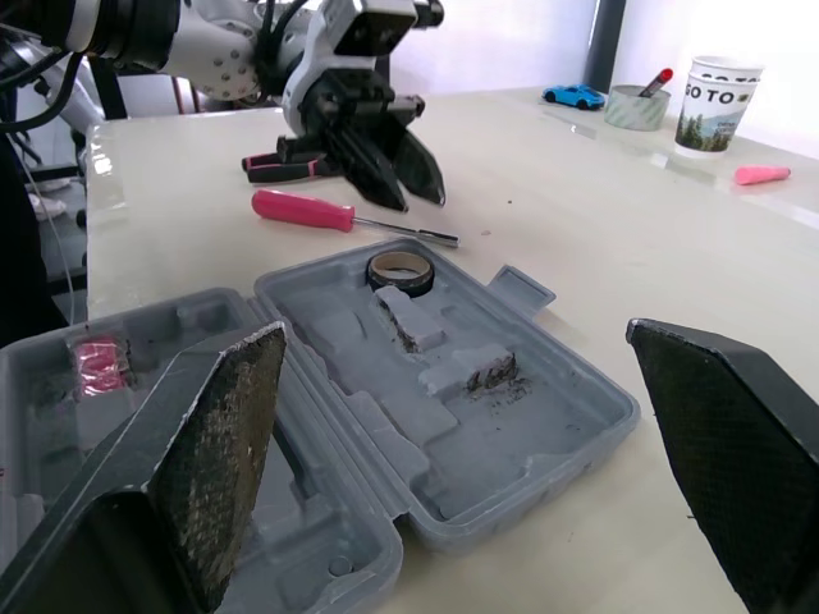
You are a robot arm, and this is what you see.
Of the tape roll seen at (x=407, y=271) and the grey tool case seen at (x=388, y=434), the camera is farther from the tape roll.
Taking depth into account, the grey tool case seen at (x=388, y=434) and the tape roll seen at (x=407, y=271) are 0.129 m apart.
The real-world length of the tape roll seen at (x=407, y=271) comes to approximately 0.042 m.
